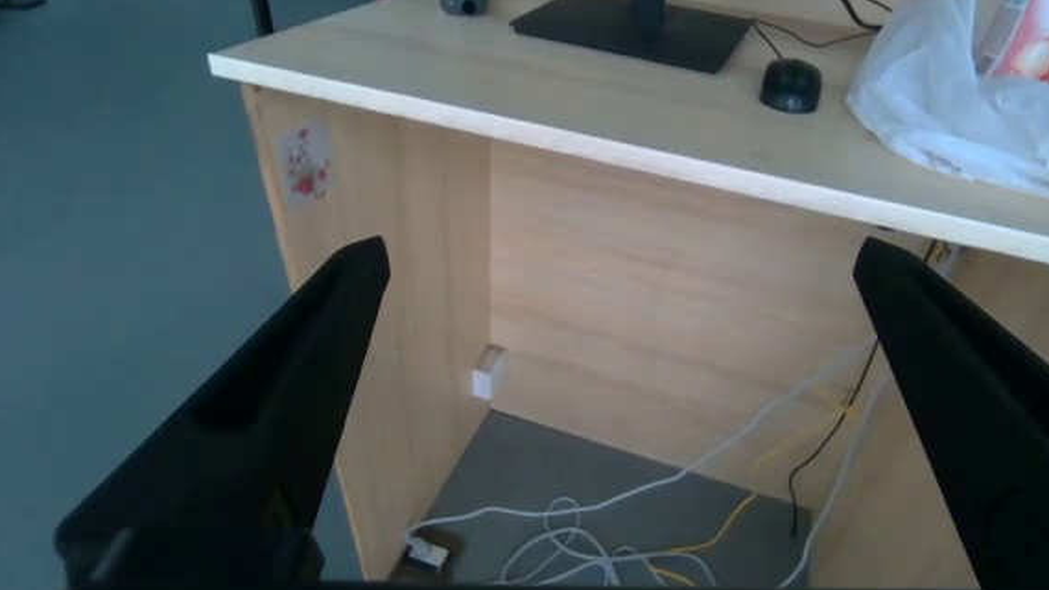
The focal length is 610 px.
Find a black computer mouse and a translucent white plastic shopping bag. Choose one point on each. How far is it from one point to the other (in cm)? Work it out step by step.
Black computer mouse: pixel (789, 93), depth ≈ 53.1 cm
Translucent white plastic shopping bag: pixel (1011, 131), depth ≈ 42.5 cm
Difference in the image plane ≈ 13.3 cm
Depth difference = 53.1 − 42.5 = 10.6 cm
Distance = √(difference in the image plane² + depth difference²) = √(13.3² + 10.6²) = 17.0 cm
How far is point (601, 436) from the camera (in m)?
1.402
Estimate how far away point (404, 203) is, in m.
0.825
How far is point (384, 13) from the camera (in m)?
0.654
